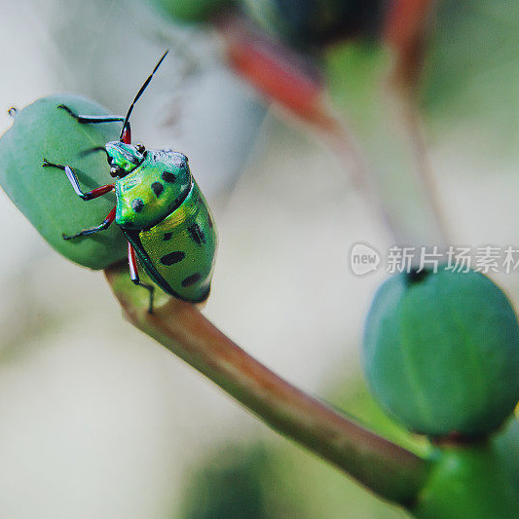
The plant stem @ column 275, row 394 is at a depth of 7.3 cm.
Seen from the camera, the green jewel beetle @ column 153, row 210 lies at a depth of 8.9 cm.
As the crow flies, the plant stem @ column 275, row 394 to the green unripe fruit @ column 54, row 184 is 2.0 cm.
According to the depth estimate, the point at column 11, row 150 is 7.7 cm from the camera.
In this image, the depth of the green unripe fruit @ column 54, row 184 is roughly 7.6 cm.
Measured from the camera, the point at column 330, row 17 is 8.7 cm away.
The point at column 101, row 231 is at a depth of 7.8 cm.
